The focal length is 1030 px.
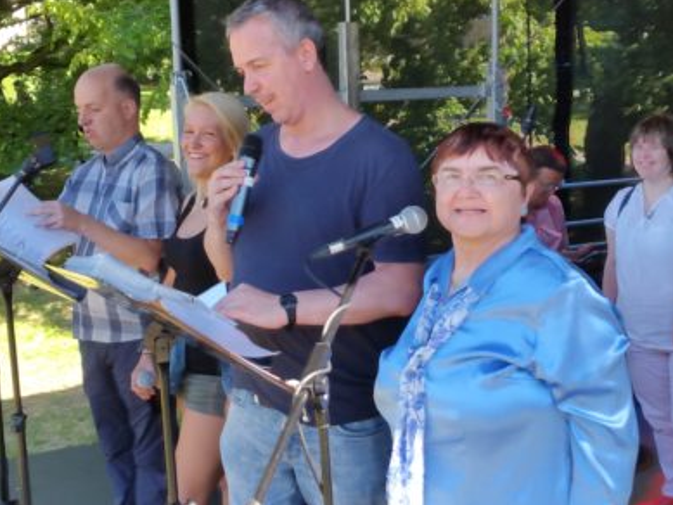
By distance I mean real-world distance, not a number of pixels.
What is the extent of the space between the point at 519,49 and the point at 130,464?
5272 mm

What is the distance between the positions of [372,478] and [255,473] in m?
0.27

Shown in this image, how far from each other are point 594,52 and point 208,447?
530 cm

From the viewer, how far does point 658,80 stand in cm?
724

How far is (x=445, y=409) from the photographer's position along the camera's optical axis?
1715 millimetres

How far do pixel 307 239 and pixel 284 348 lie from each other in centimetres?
24

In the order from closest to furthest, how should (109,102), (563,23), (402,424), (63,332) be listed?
(402,424)
(109,102)
(563,23)
(63,332)

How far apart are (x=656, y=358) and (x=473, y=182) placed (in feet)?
6.69

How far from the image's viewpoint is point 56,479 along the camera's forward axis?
4.48 meters

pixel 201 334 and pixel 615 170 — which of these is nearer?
pixel 201 334

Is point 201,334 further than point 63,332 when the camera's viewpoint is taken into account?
No

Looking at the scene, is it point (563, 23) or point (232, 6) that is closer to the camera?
point (232, 6)

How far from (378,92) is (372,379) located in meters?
3.97

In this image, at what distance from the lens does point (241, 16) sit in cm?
202

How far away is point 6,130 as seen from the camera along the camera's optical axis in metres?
10.4

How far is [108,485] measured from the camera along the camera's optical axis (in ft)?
14.4

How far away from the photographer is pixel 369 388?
2067 millimetres

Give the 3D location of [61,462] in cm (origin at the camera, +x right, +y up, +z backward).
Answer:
(-126, -96, -469)

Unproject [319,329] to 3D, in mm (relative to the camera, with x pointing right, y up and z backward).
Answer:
(-35, -155, -2079)

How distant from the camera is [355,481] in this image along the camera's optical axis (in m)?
2.07

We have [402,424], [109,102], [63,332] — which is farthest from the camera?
[63,332]

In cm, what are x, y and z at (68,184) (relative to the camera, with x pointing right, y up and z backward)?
(-84, 21, -319)

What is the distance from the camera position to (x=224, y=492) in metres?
3.09
